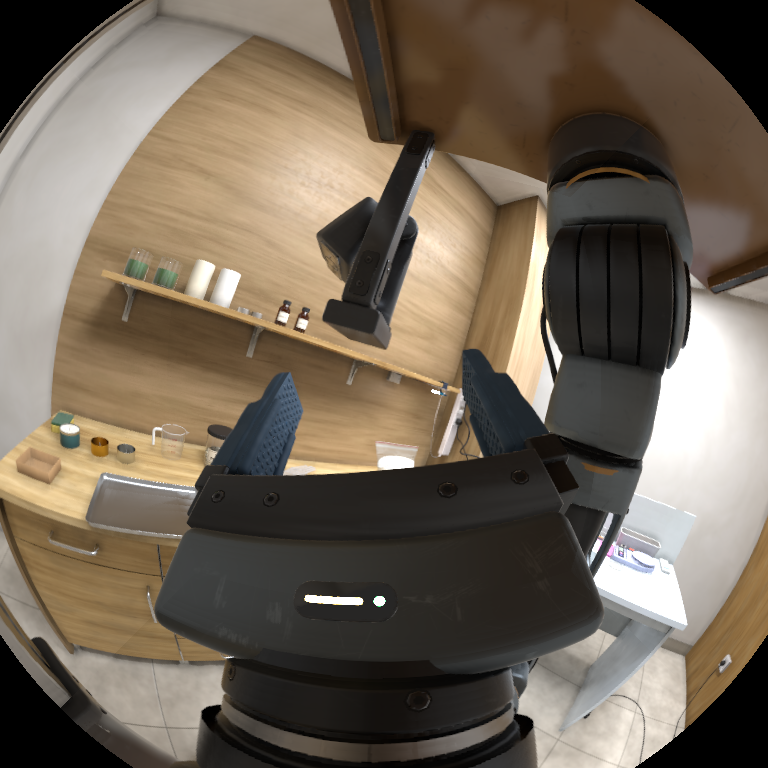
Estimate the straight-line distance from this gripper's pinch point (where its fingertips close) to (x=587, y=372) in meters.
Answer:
0.159

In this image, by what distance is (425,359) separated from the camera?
1.380m

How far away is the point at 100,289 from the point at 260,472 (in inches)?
39.99

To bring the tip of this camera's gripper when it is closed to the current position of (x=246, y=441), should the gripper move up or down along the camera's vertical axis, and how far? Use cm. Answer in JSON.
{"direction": "down", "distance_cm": 2.4}

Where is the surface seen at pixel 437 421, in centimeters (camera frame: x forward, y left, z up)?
(153.4, -30.3, -21.2)

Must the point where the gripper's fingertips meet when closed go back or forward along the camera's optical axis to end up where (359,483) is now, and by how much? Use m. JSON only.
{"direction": "back", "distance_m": 0.090}

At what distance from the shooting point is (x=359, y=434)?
1237 mm

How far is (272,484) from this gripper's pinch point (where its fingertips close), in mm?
95

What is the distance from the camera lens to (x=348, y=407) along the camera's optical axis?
1174mm

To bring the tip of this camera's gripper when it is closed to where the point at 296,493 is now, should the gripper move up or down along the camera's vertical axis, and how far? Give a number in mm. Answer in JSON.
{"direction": "down", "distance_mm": 28}

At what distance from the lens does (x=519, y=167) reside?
9.16 inches

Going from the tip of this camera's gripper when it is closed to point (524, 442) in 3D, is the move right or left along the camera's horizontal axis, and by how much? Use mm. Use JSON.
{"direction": "right", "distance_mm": 48}

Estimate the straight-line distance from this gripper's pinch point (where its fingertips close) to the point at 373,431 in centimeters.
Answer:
115.0

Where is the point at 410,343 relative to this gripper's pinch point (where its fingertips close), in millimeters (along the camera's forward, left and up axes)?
(1148, -130, 192)

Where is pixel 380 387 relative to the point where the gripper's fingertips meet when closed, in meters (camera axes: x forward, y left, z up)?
(1.098, 0.012, -0.017)

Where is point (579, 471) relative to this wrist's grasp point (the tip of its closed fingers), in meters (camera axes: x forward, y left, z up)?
(0.006, -0.147, -0.065)

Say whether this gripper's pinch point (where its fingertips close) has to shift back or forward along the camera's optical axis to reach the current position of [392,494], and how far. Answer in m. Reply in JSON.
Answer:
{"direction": "back", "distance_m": 0.094}

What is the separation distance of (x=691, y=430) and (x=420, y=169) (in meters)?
2.199

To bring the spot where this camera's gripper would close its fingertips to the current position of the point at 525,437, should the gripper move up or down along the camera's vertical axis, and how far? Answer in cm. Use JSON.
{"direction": "down", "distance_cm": 1.8}

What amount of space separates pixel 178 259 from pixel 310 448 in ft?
2.908
